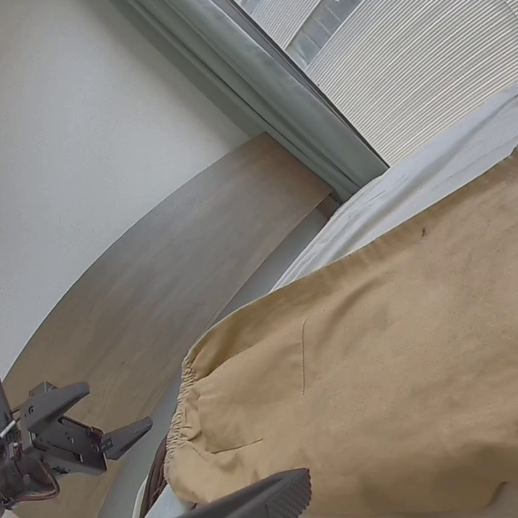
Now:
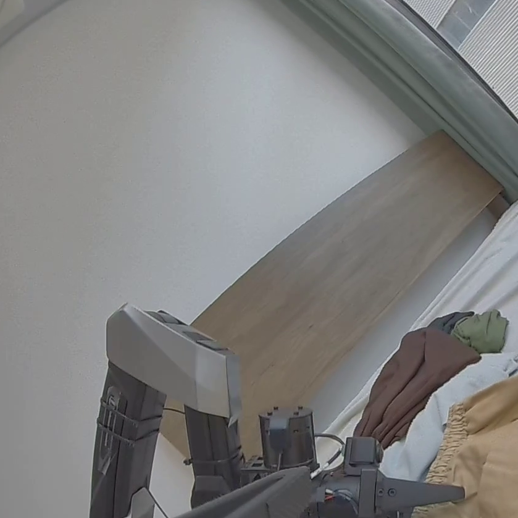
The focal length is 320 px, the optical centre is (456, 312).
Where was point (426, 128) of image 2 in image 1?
[249, 131]
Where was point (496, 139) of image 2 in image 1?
[319, 138]
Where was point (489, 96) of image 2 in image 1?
[312, 93]
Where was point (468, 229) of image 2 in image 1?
[292, 235]
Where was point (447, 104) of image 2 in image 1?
[269, 104]
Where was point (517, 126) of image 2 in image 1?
[342, 123]
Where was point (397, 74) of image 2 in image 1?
[219, 75]
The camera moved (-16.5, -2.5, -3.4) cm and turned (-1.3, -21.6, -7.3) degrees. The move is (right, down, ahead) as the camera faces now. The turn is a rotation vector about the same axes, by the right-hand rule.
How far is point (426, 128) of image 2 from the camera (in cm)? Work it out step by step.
In image 1: (249, 131)
Lens distortion: too large to triangulate
Depth ≈ 130.6 cm
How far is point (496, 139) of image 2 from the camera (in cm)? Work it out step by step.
In image 1: (319, 138)
Lens distortion: too large to triangulate
Depth ≈ 118.6 cm
